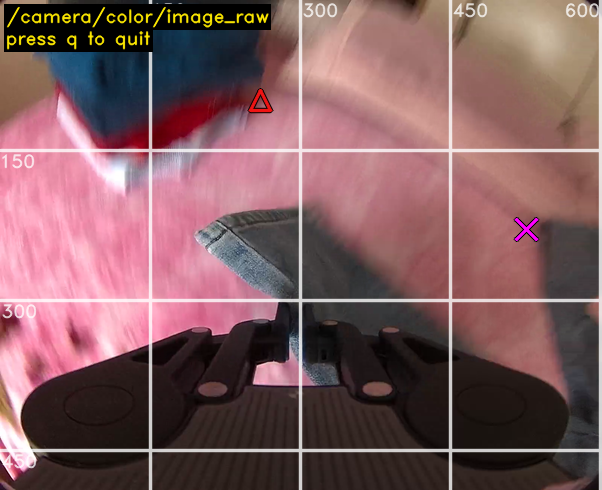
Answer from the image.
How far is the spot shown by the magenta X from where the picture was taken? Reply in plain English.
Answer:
Its depth is about 407 millimeters.
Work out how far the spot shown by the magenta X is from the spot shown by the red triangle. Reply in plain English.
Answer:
About 549 millimeters.
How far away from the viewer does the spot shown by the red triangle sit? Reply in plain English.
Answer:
It's roughly 442 millimeters from the lens.
